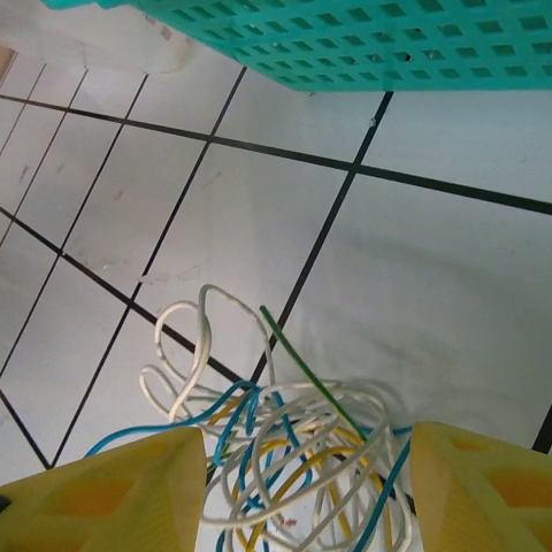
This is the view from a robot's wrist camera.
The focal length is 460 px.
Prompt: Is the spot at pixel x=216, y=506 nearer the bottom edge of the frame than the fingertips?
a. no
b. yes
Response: b

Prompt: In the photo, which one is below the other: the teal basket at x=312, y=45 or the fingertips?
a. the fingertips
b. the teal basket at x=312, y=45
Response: a

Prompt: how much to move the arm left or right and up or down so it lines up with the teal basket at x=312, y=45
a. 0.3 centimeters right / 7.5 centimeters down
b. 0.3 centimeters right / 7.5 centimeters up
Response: b

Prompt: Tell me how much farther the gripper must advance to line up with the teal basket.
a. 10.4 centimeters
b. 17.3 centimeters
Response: a

